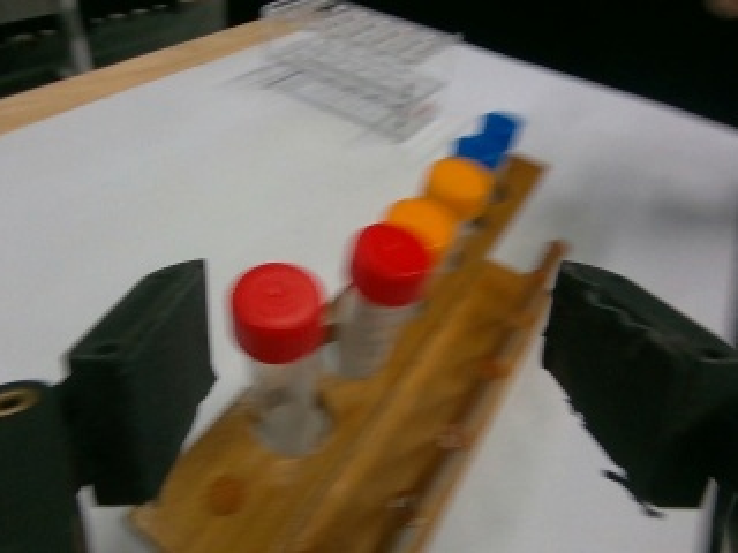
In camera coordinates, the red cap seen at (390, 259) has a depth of 0.121 m.
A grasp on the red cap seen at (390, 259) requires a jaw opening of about 0.018 m.
